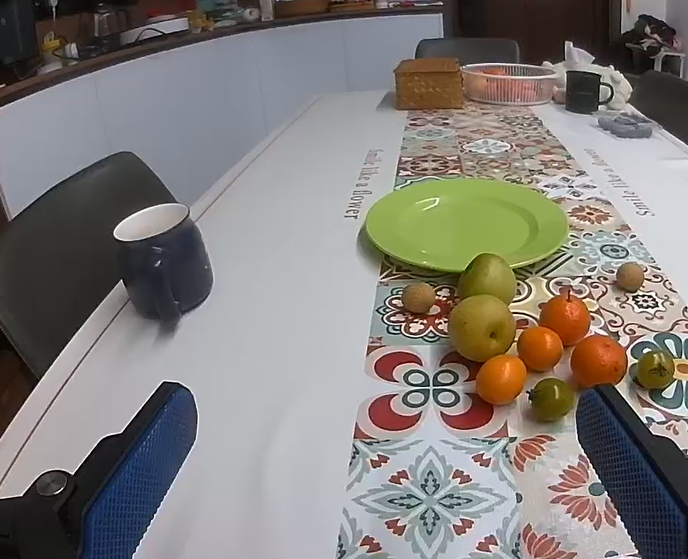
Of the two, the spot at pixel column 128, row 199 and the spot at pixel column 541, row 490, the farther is the spot at pixel column 128, row 199.
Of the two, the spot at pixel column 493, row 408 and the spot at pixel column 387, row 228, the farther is the spot at pixel column 387, row 228.
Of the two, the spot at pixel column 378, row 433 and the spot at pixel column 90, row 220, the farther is the spot at pixel column 90, row 220.
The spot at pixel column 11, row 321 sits 39 cm from the camera.
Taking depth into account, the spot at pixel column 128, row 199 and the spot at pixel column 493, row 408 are 55 cm apart.
